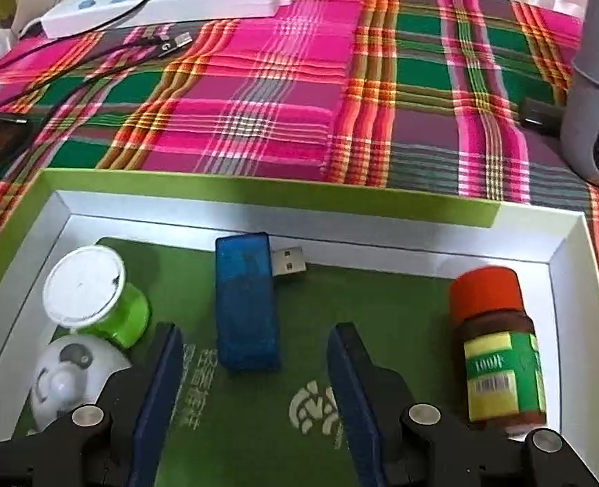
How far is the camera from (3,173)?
8.99 inches

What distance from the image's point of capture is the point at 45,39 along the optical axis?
358 millimetres

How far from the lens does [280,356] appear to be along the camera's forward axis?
14.4 centimetres

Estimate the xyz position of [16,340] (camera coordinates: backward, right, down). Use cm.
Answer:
(-15.8, -12.6, 4.6)

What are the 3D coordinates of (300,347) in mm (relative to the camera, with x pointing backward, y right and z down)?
(-154, 1, 38)

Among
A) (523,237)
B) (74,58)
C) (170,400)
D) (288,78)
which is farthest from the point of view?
(74,58)

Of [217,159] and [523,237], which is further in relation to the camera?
[217,159]

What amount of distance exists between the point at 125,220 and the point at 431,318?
145 millimetres

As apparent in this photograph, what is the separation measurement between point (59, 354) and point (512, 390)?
0.151m

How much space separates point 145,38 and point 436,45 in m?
0.232

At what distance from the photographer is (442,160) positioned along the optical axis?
0.666ft

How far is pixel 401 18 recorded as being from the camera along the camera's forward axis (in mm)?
304

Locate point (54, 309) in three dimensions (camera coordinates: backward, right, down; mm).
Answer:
(-131, -86, 24)

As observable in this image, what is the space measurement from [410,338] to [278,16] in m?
0.284

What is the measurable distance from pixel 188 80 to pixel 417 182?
0.166 meters

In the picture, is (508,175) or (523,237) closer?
(523,237)

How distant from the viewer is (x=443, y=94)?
0.241m

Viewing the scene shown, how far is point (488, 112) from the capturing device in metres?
0.225

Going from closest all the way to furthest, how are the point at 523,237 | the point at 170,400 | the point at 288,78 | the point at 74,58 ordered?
the point at 170,400 < the point at 523,237 < the point at 288,78 < the point at 74,58

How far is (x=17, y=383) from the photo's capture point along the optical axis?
145 mm

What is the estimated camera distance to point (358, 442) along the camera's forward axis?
8.3cm

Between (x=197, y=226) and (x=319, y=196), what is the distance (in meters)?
0.060

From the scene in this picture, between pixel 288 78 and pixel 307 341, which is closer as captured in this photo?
pixel 307 341
